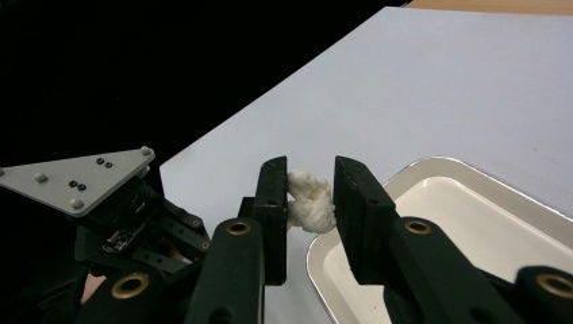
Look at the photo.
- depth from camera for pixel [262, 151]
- about 40.3 cm
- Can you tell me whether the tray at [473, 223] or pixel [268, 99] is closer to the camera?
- the tray at [473, 223]
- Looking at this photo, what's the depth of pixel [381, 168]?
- about 28.6 cm
